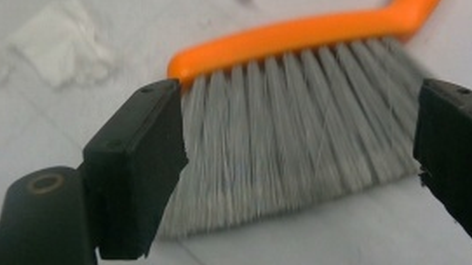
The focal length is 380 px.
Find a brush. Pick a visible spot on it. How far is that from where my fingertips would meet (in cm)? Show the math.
Where the fingertips would meet: at (295, 105), depth ≈ 11.2 cm
Brush: at (303, 86), depth ≈ 16.1 cm
Ahead = object depth - fingertip depth = 16.1 - 11.2 = 4.9 cm
Right of the fingertips ≈ 0.7 cm
Down from the fingertips ≈ -0.5 cm
Straight-line distance = √(ahead² + right² + down²) = √(4.9² + 0.7² + (-0.5)²) = 5.0 cm
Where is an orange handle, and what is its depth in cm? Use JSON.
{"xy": [396, 20], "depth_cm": 17.5}
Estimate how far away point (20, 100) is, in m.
0.165
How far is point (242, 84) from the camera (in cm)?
16.0
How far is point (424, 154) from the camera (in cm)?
9.3
